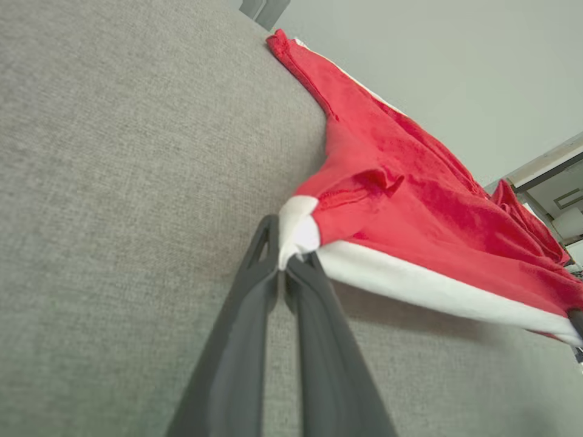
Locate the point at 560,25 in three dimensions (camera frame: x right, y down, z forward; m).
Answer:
(0.615, -0.442, 0.662)

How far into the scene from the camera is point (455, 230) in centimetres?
28.1

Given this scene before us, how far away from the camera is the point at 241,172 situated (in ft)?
0.526

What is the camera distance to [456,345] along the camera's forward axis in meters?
0.224

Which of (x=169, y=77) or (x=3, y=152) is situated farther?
(x=169, y=77)

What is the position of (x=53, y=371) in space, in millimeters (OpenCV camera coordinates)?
(-69, 45, 80)

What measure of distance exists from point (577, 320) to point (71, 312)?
0.328 meters

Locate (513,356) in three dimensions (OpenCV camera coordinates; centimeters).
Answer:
(20.7, 12.9, 28.5)

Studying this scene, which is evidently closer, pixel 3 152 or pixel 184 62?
pixel 3 152

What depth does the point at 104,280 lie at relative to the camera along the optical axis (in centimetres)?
9.7

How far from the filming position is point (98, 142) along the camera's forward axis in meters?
0.116

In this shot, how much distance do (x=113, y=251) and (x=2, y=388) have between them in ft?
0.158

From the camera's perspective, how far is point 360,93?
0.324m

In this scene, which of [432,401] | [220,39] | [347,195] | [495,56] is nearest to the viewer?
[347,195]

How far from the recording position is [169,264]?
4.49 inches

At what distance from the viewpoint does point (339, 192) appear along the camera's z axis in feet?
0.500

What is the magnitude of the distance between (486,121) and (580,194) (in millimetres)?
4852

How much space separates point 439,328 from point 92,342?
0.708ft

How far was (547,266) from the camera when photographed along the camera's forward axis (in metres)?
0.261

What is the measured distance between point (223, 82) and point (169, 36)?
44mm

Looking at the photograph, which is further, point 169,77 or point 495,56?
point 495,56

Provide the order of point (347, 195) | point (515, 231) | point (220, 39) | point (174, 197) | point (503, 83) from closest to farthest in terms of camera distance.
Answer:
point (174, 197)
point (347, 195)
point (220, 39)
point (515, 231)
point (503, 83)

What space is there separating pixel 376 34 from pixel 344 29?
0.074m
